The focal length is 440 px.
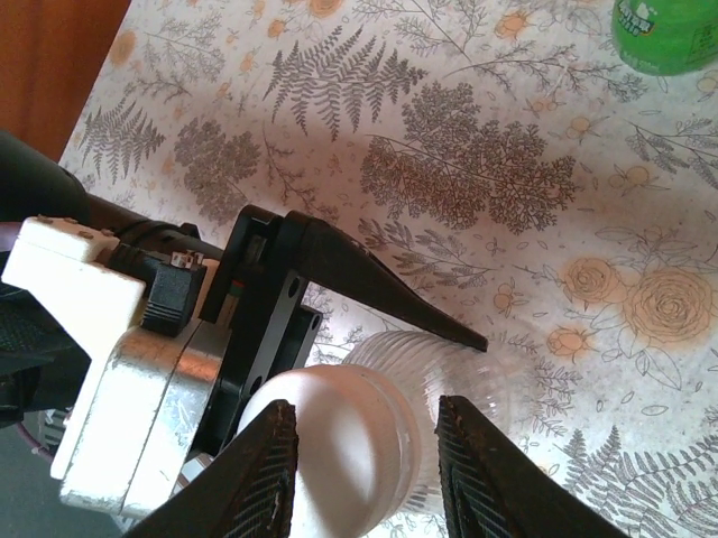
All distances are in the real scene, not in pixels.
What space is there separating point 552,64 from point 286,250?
241 millimetres

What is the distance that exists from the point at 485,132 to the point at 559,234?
0.088 meters

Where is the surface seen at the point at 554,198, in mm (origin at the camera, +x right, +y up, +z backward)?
(122, 47, -274)

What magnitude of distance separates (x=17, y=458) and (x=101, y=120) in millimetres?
399

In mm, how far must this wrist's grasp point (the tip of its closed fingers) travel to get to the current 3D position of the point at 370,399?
4

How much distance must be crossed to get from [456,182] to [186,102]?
310mm

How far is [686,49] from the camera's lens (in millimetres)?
226

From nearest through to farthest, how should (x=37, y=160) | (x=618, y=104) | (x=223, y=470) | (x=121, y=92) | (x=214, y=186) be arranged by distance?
(x=223, y=470) < (x=37, y=160) < (x=618, y=104) < (x=214, y=186) < (x=121, y=92)

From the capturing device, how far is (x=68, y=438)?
98mm

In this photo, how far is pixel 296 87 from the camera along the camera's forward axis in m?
0.385

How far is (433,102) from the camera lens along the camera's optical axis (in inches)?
12.67

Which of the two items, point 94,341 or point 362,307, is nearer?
point 94,341

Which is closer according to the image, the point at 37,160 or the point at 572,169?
the point at 37,160

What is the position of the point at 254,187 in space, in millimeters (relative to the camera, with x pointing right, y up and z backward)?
(-95, 76, -390)

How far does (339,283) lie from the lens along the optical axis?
0.507 ft

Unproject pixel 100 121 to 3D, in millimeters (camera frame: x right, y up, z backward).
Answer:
(-313, 183, -521)

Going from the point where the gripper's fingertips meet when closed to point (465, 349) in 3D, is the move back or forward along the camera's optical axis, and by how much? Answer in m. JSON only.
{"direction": "forward", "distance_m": 0.069}

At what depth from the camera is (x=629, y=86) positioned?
0.864ft

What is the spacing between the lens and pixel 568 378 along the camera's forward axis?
0.837 ft

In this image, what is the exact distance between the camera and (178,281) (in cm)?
10.2

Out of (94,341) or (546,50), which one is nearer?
(94,341)

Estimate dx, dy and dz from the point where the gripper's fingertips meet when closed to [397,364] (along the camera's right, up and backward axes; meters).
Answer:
(0.011, 0.000, -0.058)

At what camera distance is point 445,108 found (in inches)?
12.48

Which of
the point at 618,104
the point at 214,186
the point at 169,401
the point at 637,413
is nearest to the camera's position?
the point at 169,401

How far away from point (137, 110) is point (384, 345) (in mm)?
469

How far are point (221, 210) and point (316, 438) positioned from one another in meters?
0.346

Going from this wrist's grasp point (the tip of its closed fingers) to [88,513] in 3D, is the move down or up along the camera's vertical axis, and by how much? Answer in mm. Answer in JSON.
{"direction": "down", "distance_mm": 201}
